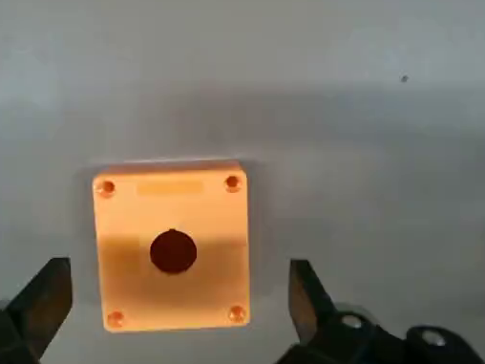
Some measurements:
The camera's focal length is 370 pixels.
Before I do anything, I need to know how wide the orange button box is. 71mm
